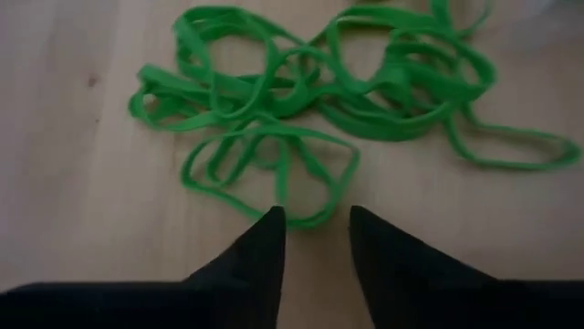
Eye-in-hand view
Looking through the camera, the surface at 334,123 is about 12.1 centimeters away.
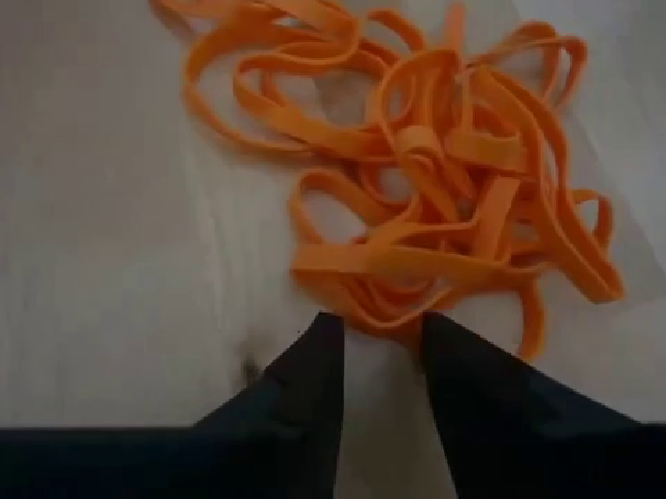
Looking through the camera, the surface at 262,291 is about 11.1 centimeters away.
